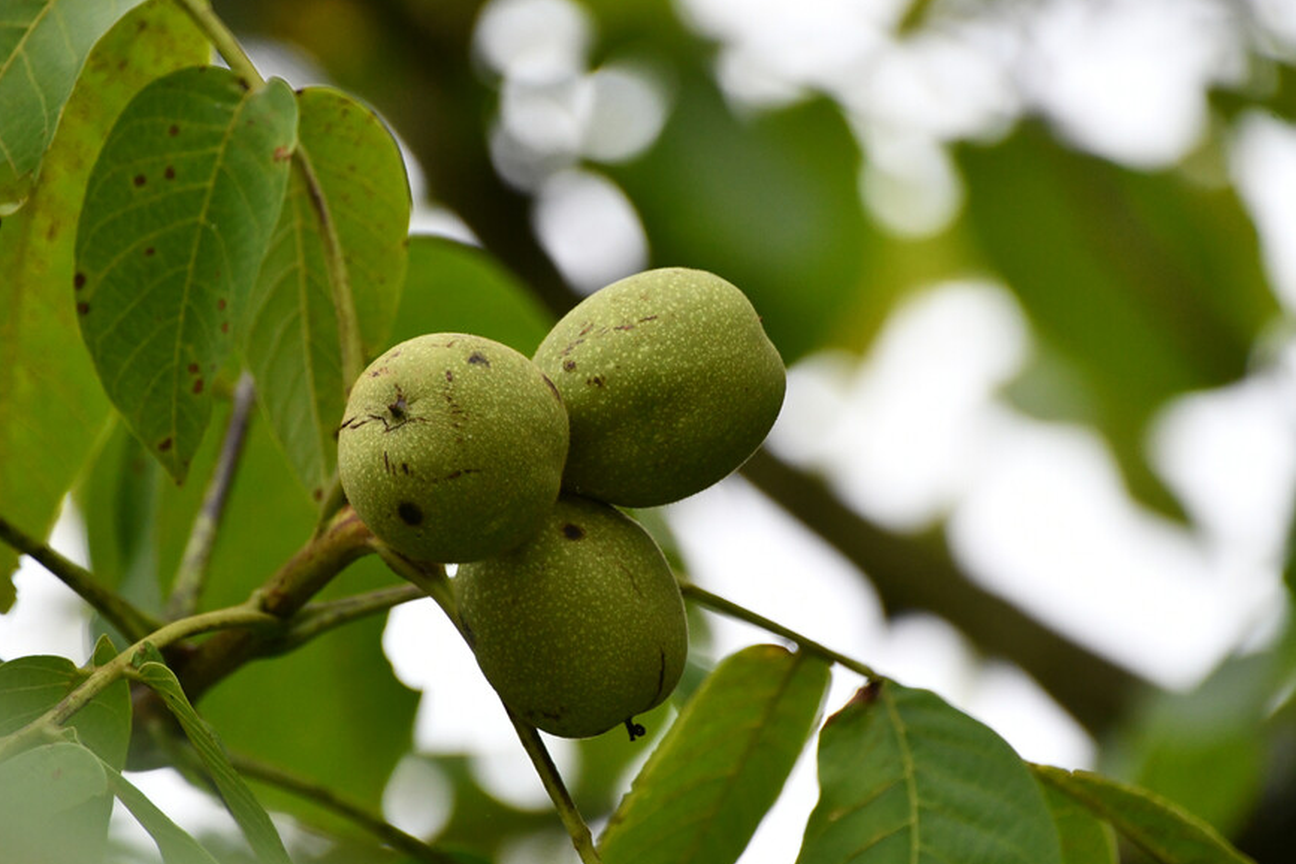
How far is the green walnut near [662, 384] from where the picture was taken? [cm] The depth is 39.4 cm.
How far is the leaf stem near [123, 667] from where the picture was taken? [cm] The depth is 36.3 cm.
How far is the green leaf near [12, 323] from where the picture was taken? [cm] The depth is 47.1 cm.
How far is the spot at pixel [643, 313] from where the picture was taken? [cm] The depth is 39.8 cm.
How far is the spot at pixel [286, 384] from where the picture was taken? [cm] The depth is 46.1 cm.
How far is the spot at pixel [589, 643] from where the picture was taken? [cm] The depth is 38.8 cm.
